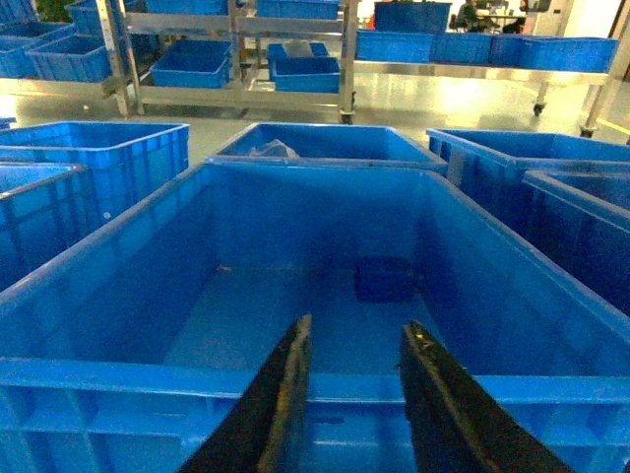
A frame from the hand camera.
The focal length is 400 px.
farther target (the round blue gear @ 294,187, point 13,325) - Round blue gear not found.
